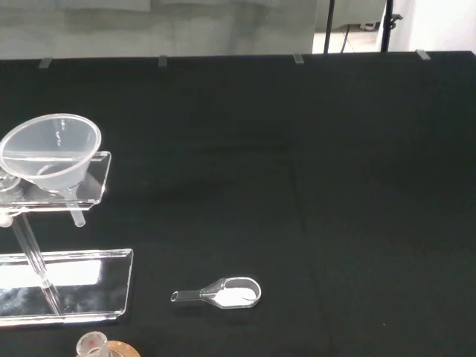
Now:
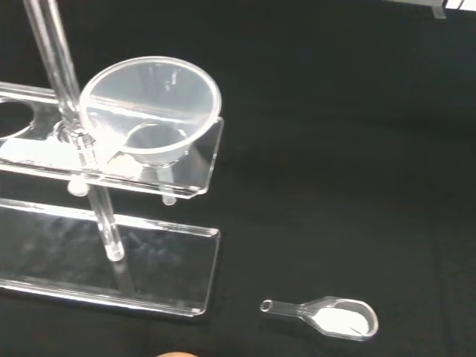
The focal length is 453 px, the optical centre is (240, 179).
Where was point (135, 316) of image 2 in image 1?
[68, 326]
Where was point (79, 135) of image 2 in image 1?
[0, 180]
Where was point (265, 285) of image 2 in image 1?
[173, 283]
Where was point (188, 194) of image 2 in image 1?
[87, 206]
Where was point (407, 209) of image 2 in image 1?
[280, 207]
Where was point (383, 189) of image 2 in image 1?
[261, 196]
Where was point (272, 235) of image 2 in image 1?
[176, 245]
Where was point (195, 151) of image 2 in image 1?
[90, 177]
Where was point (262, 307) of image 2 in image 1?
[171, 298]
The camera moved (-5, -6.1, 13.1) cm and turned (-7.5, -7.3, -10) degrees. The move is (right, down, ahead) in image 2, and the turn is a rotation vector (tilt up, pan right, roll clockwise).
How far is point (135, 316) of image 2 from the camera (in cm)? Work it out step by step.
Match in image 1: (68, 326)
Lens distortion: small
With the camera's turn undone = (68, 326) rotated by (7.5, 7.3, 10) degrees = (119, 234)
Disparity in y = 234 - 316 = -82 px
Pixels from centre = 234 - 179 = 55 px
Depth = (focal length × move down - pixels from centre × move ahead) / disparity = (453 × (-6.1) - 55 × 13.1) / (-82) = (-2763.3 - 720.5) / (-82) = -3483.8 / (-82) = 42.5 cm
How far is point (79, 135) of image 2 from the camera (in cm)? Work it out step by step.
Match in image 1: (0, 180)
Lens distortion: small
With the camera's turn undone = (0, 180) rotated by (7.5, 7.3, 10) degrees = (75, 87)
Disparity in y = 87 - 135 = -48 px
Pixels from centre = 87 - 179 = -92 px
Depth = (focal length × move down - pixels from centre × move ahead) / disparity = (453 × (-6.1) - (-92) × 13.1) / (-48) = (-2763.3 - (-1205.2)) / (-48) = -1558.1 / (-48) = 32.5 cm
